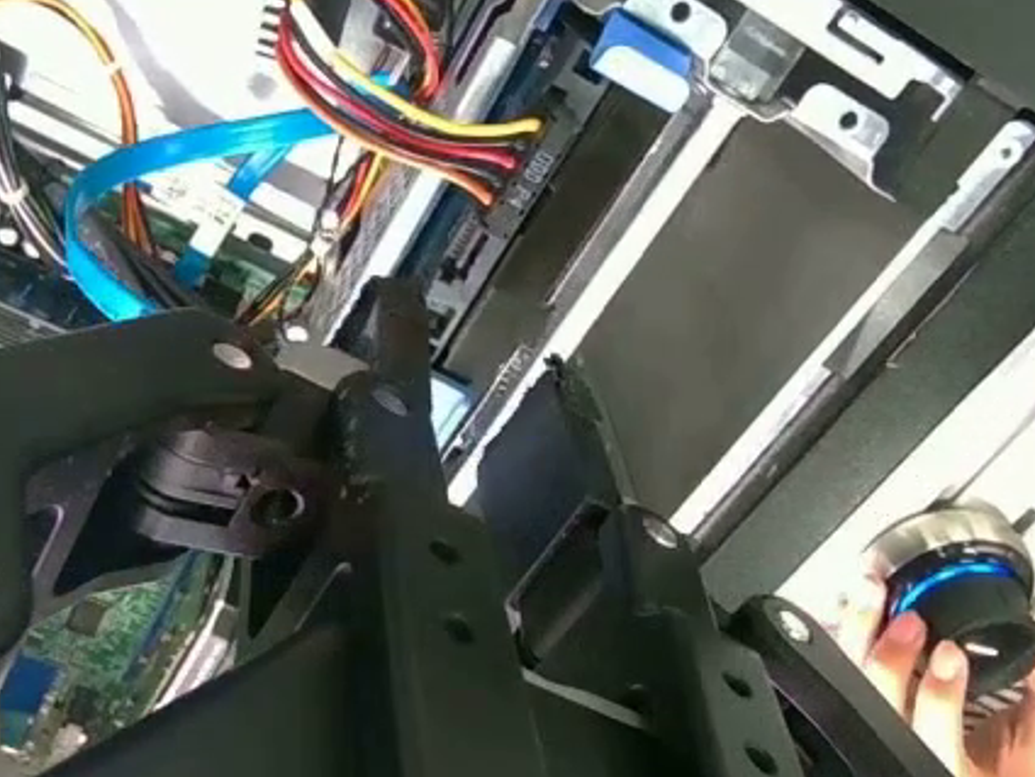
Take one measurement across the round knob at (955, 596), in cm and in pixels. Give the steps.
Physical size ≈ 8.0 cm
Edge pixels: (937, 502), (975, 693)
Size in the image = √((975 − 937)² + (693 − 502)²) = 195 px
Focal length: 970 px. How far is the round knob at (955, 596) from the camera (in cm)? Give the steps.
Distance from the camera = focal length × physical size ÷ size in the image = 970 × 8.0 ÷ 195 = 39.8 cm
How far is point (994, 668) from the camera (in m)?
0.39
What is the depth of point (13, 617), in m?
0.07
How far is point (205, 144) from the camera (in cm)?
21.2
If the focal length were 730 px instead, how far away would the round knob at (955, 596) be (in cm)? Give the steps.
Distance from the camera = focal length × physical size ÷ size in the image = 730 × 8.0 ÷ 195 = 29.9 cm
